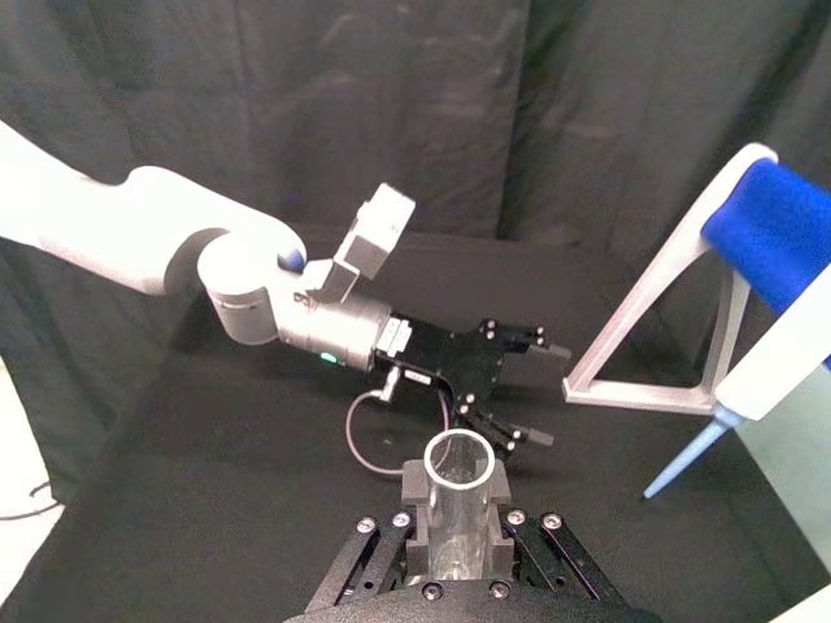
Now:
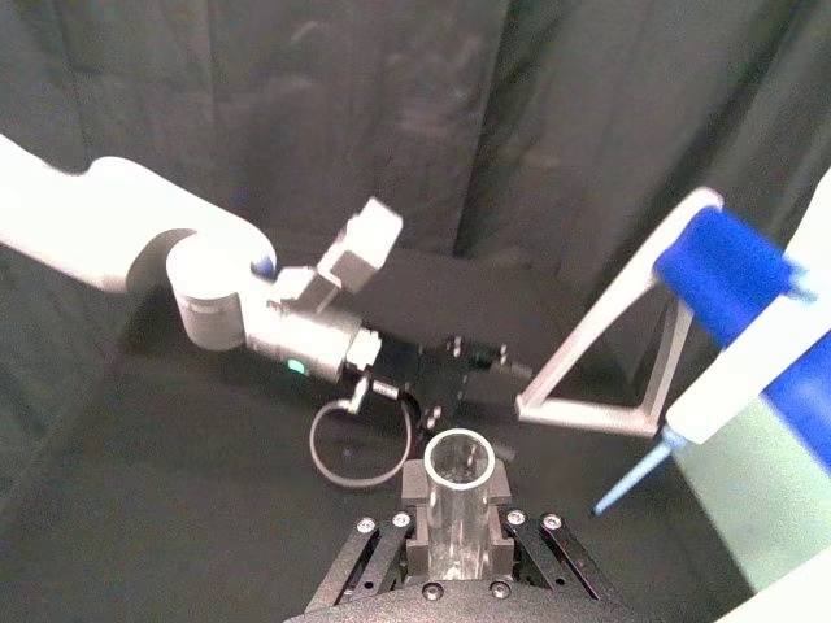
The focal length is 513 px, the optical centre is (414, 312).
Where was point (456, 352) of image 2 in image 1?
[490, 335]
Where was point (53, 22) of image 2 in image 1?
[99, 45]
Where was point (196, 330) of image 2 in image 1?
[231, 325]
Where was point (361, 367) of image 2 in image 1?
[392, 355]
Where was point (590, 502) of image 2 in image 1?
[638, 487]
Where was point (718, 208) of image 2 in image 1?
[772, 163]
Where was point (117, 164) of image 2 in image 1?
[152, 172]
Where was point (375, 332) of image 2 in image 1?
[406, 320]
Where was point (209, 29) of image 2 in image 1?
[238, 32]
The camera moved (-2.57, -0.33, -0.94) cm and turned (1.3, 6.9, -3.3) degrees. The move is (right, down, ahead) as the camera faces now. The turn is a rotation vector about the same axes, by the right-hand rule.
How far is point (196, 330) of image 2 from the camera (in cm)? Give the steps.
Same point in image 1: (231, 325)
Lens distortion: small
Without the rotation = (231, 325) rotated by (-1.3, -6.9, 3.3) degrees = (157, 325)
Parallax in x = 157 − 196 = -39 px
Pixels from centre = 157 − 414 = -257 px
Depth = (focal length × move right − pixels from centre × move ahead) ÷ parallax = (513 × (-2.57) − (-257) × (-0.94)) ÷ (-39) = (-1318.41 − 241.58) ÷ (-39) = -1559.99 ÷ (-39) = 40.0 cm
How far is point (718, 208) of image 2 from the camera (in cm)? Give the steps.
Same point in image 1: (772, 163)
Lens distortion: small
Without the rotation = (772, 163) rotated by (-1.3, -6.9, 3.3) degrees = (692, 203)
Parallax in x = 692 − 718 = -26 px
Pixels from centre = 692 − 414 = 278 px
Depth = (focal length × move right − pixels from centre × move ahead) ÷ parallax = (513 × (-2.57) − 278 × (-0.94)) ÷ (-26) = (-1318.41 − (-261.32)) ÷ (-26) = -1057.09 ÷ (-26) = 40.7 cm
